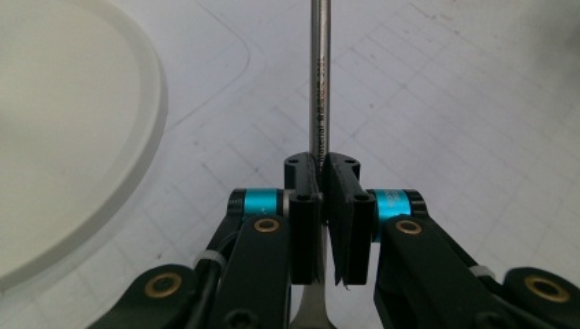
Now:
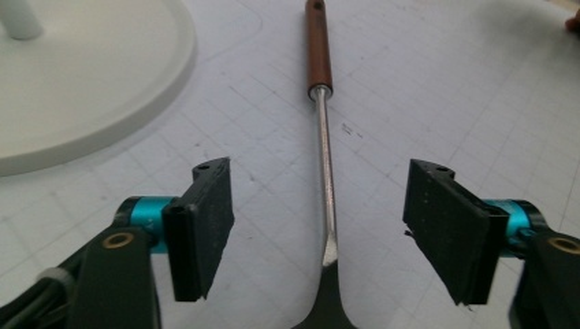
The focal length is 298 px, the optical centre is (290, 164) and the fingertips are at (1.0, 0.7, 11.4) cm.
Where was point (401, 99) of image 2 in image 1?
[416, 171]
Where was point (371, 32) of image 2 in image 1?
[387, 61]
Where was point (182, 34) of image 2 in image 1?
[146, 86]
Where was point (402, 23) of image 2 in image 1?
[429, 43]
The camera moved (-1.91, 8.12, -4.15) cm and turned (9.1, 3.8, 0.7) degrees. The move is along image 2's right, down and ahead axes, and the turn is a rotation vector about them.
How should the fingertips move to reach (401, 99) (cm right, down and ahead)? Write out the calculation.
Match in image 1: (416, 171)
Lens distortion: small
Without the rotation = (416, 171) rotated by (-9.1, -3.8, -0.7) degrees = (395, 217)
Shift in y = 217 - 99 = 118 px
Pixels from centre = 217 - 164 = 53 px
Depth = (focal length · move down - pixels from centre · move ahead) / shift = (298 · 8.12 - 53 · (-4.15)) / 118 = (2419.76 - (-219.95)) / 118 = 2639.71 / 118 = 22.4 cm
Right of the camera = (x - centre x) · depth / focal length = (401 - 290) · 22.4 / 298 = 8.3 cm
Down from the camera = (y - centre y) · depth / focal length = (99 - 164) · 22.4 / 298 = -4.9 cm
From the fingertips = (right, down, depth) - fingertips = (8.3, -4.9, 22.4) - (1.0, 0.7, 11.4) = (7.3, -5.6, 11.0) cm
Would closing now pinch that exact spot? no
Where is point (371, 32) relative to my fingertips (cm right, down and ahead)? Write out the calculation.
Match in image 1: (387, 61)
Lens distortion: small
Without the rotation = (387, 61) rotated by (-9.1, -3.8, -0.7) degrees = (361, 112)
Shift in y = 112 - 32 = 80 px
Pixels from centre = 112 - 164 = -52 px
Depth = (focal length · move down - pixels from centre · move ahead) / shift = (298 · 8.12 - (-52) · (-4.15)) / 80 = (2419.76 - 215.8) / 80 = 2203.96 / 80 = 27.5 cm
Right of the camera = (x - centre x) · depth / focal length = (371 - 290) · 27.5 / 298 = 7.5 cm
Down from the camera = (y - centre y) · depth / focal length = (32 - 164) · 27.5 / 298 = -12.2 cm
From the fingertips = (right, down, depth) - fingertips = (7.5, -12.2, 27.5) - (1.0, 0.7, 11.4) = (6.5, -12.9, 16.1) cm
Would closing now pinch that exact spot? no
